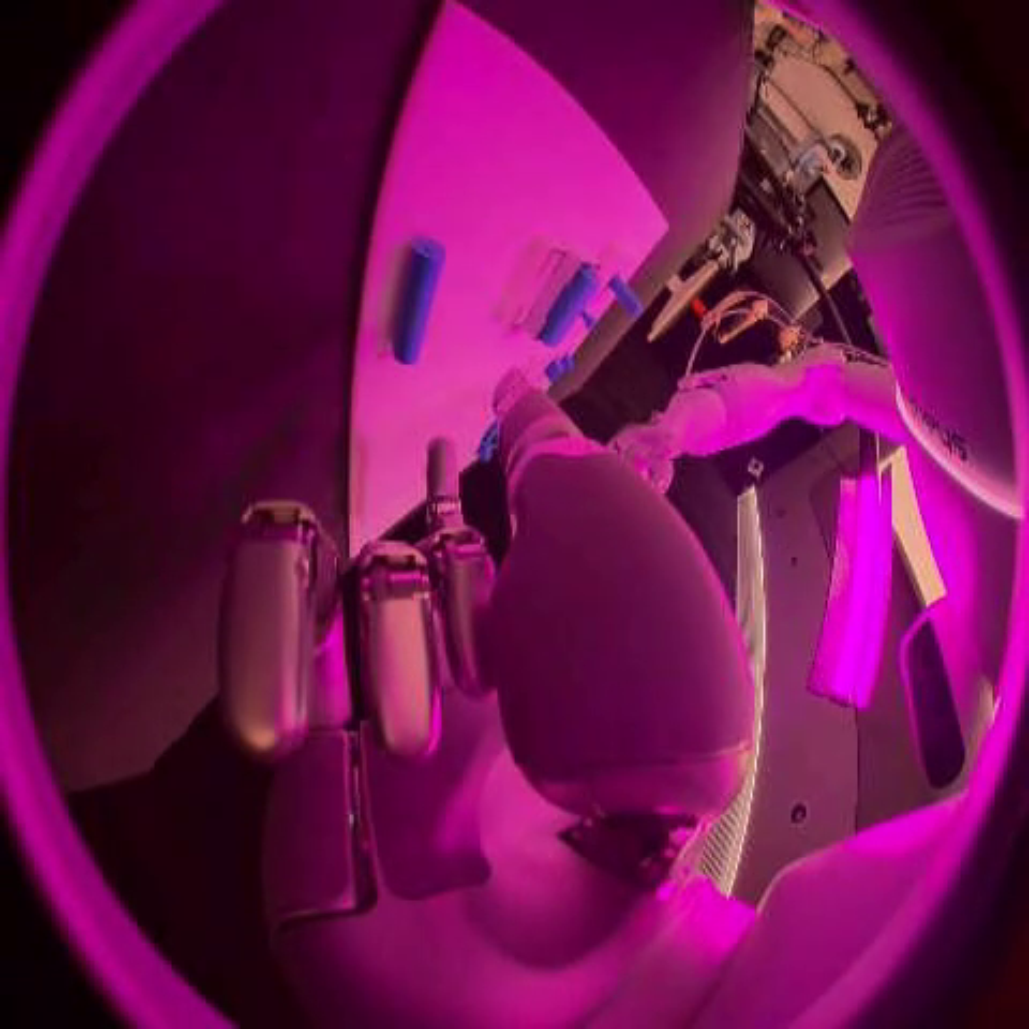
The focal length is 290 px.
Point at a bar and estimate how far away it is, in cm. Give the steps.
Pixel: (416, 299)
Edge pixels: (403, 364), (427, 240)
Size in pixels = √((427 - 403)² + (364 - 240)²) = 126 px
Actual size ≈ 4.8 cm
Depth = focal length · actual size / size in pixels = 290 · 4.8 / 126 = 11.0 cm
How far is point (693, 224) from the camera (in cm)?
32.9
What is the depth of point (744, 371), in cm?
37.7
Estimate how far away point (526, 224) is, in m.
0.132
